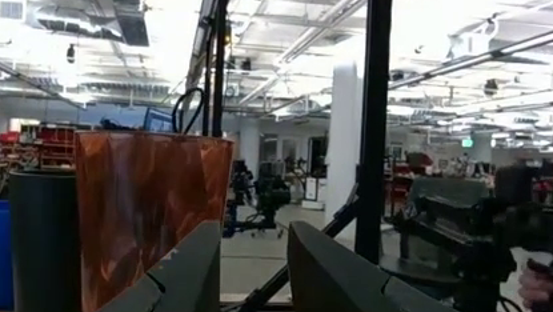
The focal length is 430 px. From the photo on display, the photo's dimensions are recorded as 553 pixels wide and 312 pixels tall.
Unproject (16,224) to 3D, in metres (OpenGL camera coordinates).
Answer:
(-0.181, -0.048, -0.279)

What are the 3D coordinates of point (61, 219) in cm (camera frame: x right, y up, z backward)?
(-14.6, -4.3, -27.7)

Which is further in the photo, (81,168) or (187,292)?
(81,168)

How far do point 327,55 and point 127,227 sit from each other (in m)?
5.90

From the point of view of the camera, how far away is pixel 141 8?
4592 mm

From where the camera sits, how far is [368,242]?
2.623ft

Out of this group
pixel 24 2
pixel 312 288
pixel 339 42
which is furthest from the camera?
pixel 339 42

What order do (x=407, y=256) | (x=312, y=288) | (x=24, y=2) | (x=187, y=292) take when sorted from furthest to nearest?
(x=24, y=2)
(x=407, y=256)
(x=312, y=288)
(x=187, y=292)

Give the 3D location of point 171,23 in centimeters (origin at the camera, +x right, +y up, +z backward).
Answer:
(-127.0, 159.2, -510.3)

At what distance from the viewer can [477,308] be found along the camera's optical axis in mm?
844

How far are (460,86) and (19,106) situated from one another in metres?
5.93

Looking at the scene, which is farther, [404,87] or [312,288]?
[404,87]

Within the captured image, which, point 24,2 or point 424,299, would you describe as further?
point 24,2

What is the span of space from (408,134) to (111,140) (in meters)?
6.15

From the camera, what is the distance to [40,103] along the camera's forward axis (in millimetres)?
5597

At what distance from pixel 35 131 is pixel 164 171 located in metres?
6.25

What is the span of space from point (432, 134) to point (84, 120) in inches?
186.30

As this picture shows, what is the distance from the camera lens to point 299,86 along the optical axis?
5.97m

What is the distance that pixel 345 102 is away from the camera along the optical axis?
5389 mm

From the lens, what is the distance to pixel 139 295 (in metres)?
0.07

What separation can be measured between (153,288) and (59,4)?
19.168 feet

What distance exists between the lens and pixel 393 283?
75 mm

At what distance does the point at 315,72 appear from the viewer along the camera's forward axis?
19.487ft
